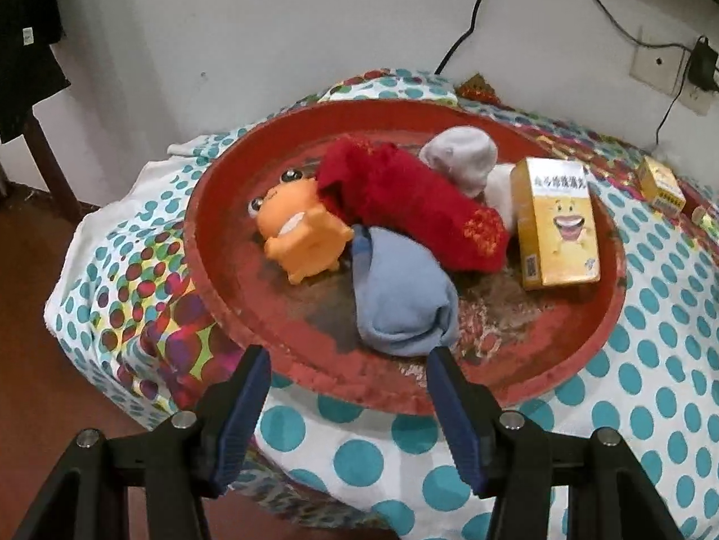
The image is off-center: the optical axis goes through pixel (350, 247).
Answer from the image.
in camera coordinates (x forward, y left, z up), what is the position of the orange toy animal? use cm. 19.2, 2.5, 1.6
